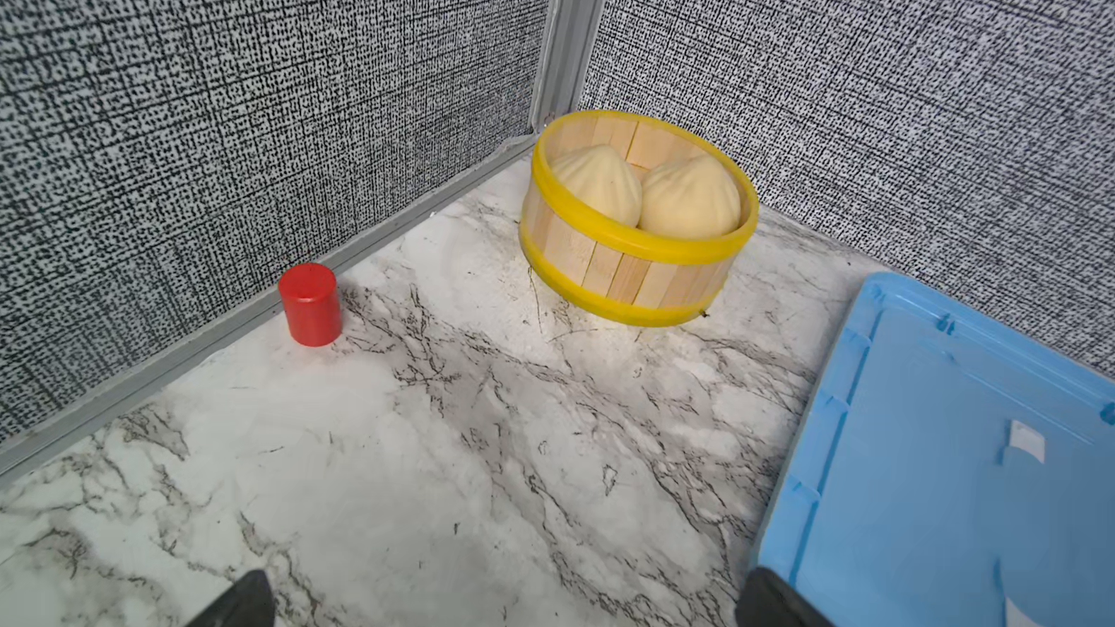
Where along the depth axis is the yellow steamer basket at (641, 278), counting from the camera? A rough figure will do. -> 30 cm.
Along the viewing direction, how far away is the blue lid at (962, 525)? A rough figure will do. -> 26 cm.
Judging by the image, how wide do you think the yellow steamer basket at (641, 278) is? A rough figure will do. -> 14 cm.
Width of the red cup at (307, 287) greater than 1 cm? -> Yes.
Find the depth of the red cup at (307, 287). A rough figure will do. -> 26 cm.
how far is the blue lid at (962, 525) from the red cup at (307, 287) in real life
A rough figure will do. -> 38 cm.
